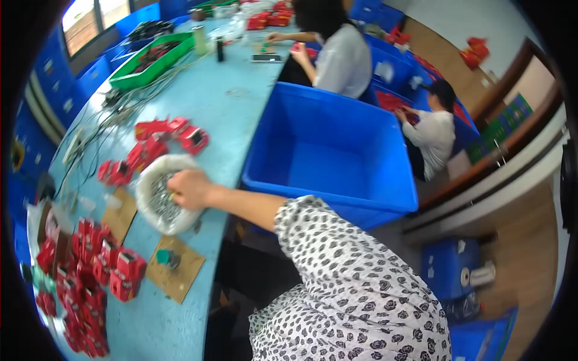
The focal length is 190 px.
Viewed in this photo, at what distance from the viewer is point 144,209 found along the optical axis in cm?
32.9

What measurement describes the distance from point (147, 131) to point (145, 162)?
0.105 meters

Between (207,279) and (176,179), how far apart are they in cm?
22.9

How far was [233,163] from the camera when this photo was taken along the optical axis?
0.465 m

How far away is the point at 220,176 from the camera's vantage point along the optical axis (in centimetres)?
44.3

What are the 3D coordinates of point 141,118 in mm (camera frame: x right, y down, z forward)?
(-573, -261, 493)

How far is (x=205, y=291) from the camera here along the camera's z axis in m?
0.322

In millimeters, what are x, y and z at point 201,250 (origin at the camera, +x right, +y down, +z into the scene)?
(-201, 140, 356)

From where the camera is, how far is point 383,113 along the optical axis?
0.722 metres

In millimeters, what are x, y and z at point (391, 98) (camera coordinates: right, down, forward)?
(924, -825, 1416)

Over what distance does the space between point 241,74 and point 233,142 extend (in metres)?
0.368

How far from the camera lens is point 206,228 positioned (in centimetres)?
37.9

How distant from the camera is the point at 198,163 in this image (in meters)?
0.447

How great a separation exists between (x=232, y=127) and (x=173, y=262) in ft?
1.306

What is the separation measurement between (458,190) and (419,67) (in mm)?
1669

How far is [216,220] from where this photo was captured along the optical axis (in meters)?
0.391

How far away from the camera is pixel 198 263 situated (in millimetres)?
343

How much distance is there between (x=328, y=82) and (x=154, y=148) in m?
0.715
